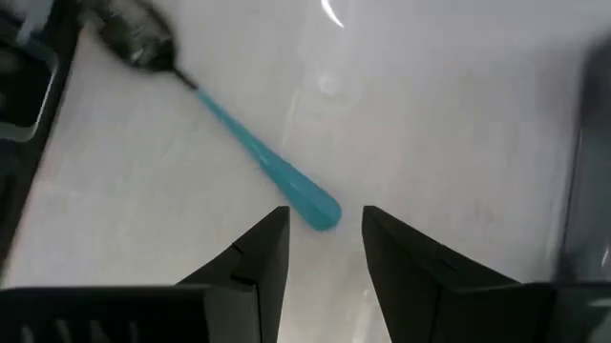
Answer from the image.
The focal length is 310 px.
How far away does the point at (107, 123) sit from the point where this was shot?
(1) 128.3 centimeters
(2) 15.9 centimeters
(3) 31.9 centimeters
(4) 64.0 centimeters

(2) 15.9 centimeters

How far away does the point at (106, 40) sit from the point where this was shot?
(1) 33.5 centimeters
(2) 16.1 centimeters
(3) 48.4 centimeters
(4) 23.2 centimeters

(2) 16.1 centimeters

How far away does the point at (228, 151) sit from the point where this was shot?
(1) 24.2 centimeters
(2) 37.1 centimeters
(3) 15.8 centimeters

(3) 15.8 centimeters

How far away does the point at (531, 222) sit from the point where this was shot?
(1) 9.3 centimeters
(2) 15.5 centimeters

(2) 15.5 centimeters

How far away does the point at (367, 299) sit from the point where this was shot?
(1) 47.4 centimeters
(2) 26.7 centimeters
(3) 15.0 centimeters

(3) 15.0 centimeters

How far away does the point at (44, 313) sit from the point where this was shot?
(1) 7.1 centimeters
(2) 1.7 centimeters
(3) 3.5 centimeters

(3) 3.5 centimeters

